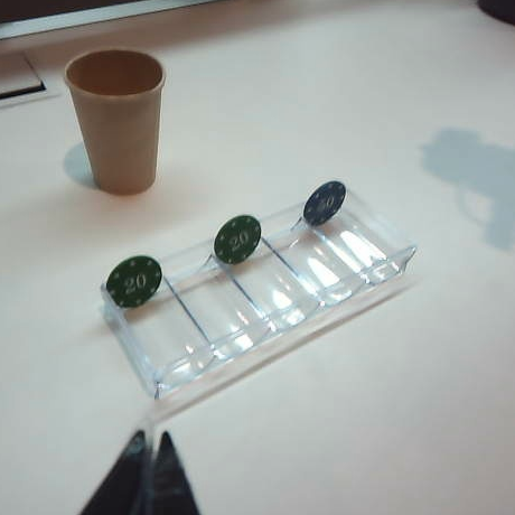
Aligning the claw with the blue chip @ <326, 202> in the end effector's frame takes 10.4 centimetres to the right and 7.8 centimetres down.
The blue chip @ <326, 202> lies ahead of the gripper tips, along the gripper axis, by 29.5 centimetres.
